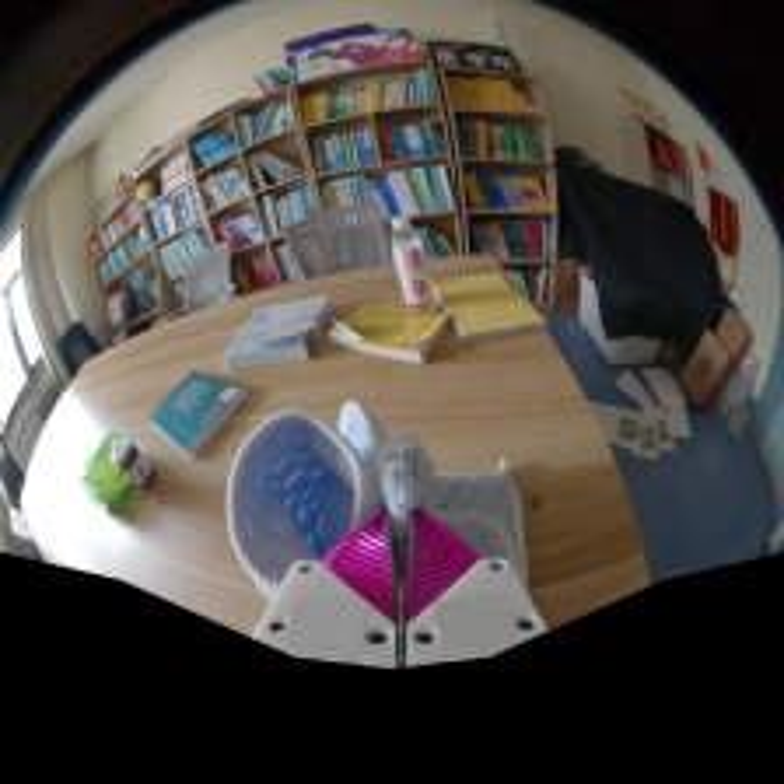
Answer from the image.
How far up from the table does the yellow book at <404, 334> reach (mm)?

Approximately 40 mm.

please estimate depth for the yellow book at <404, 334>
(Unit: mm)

Approximately 569 mm.

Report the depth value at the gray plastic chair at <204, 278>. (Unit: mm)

Approximately 1793 mm.

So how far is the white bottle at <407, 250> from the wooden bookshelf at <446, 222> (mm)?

Approximately 1404 mm.

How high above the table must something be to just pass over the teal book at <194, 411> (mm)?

Approximately 20 mm.

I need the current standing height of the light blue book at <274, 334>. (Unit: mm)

Approximately 45 mm.

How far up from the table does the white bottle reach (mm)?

Approximately 211 mm.

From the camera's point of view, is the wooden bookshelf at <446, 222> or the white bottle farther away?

The wooden bookshelf.

